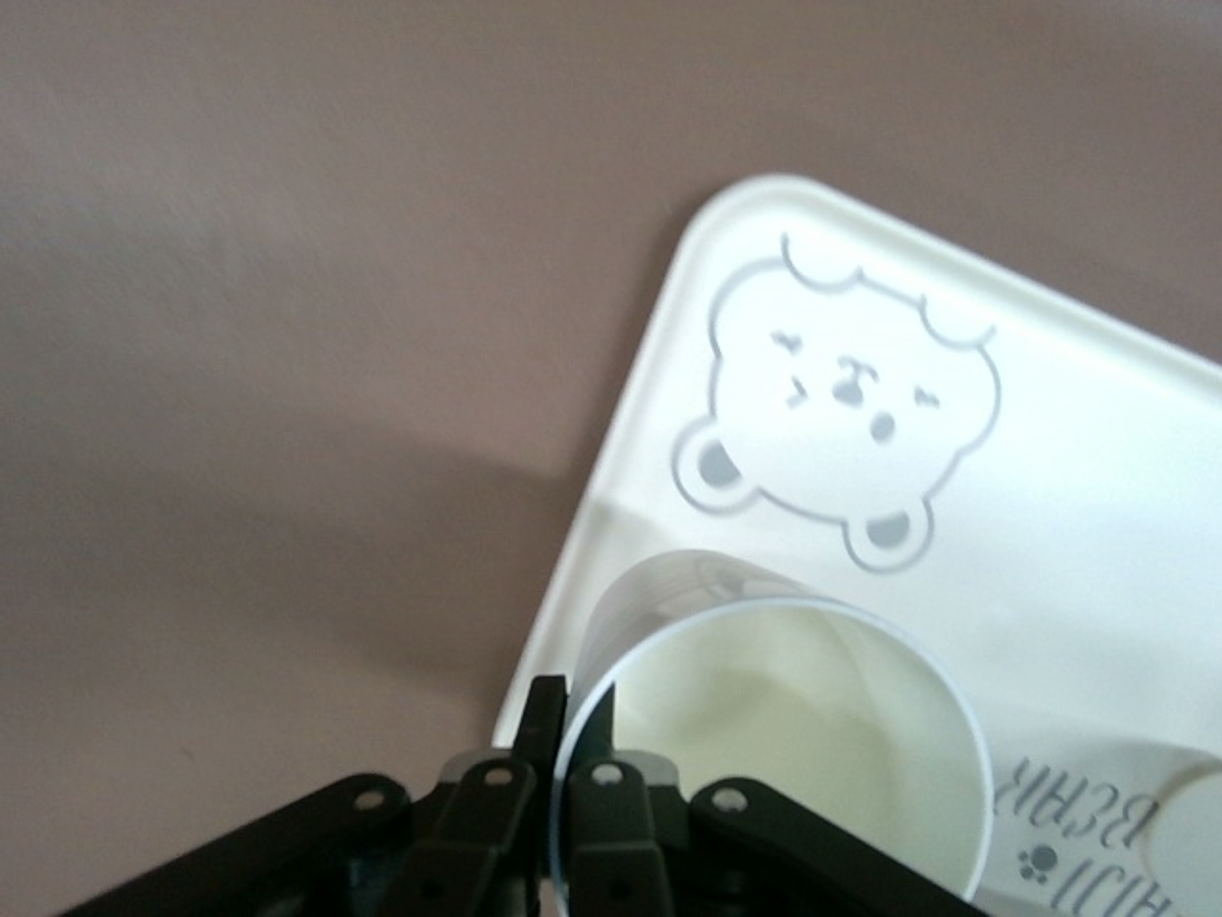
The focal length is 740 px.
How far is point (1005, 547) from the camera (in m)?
0.246
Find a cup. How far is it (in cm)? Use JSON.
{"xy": [745, 673], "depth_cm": 20.7}
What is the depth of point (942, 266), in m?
0.230
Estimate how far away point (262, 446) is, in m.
0.223
